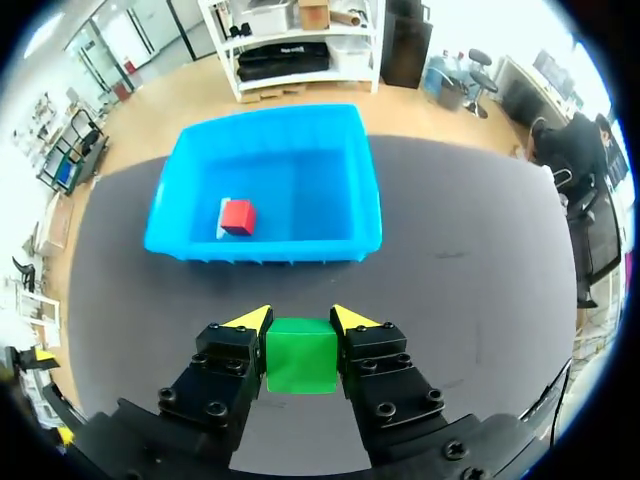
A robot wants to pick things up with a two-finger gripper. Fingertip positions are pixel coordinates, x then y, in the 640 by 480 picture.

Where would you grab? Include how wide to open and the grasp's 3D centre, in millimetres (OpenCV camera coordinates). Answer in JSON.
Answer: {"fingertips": [[218, 225], [270, 217]], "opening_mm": 67, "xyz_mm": [-76, -14, 238]}

